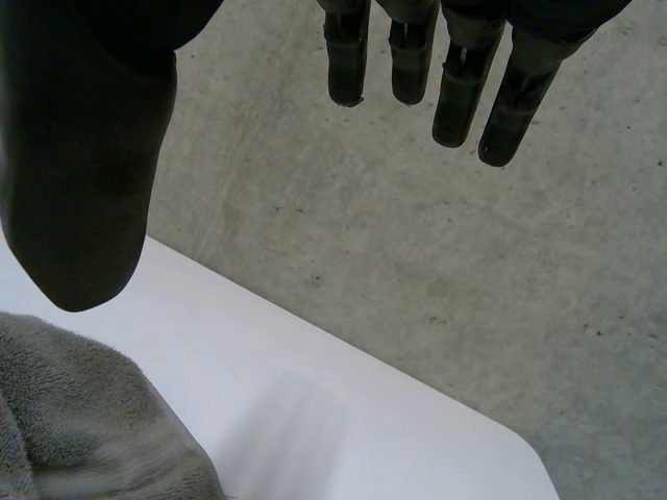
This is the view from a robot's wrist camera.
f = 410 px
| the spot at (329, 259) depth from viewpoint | 0.689 metres |
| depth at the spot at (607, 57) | 0.567 metres |
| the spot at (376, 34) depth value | 0.618 metres |
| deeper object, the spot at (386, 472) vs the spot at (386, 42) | the spot at (386, 42) |
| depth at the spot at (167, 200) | 0.727 metres |
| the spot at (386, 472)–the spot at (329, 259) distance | 0.331 metres |
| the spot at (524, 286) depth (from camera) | 0.639 metres |
